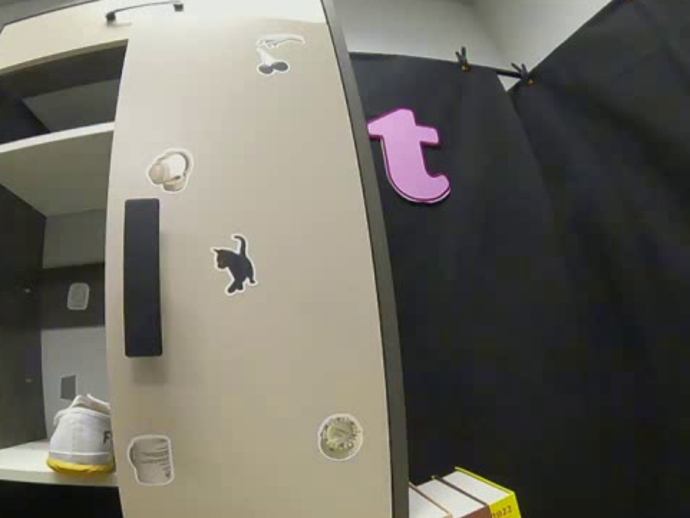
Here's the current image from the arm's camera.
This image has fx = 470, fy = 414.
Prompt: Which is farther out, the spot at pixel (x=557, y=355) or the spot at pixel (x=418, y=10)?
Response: The spot at pixel (x=418, y=10)

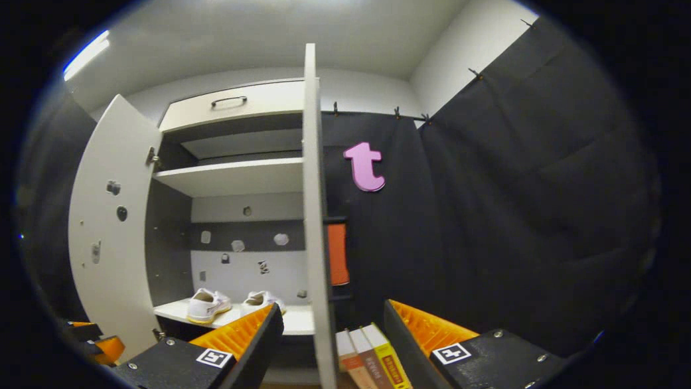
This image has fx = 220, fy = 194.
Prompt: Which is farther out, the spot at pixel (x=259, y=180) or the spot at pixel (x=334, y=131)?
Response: The spot at pixel (x=334, y=131)

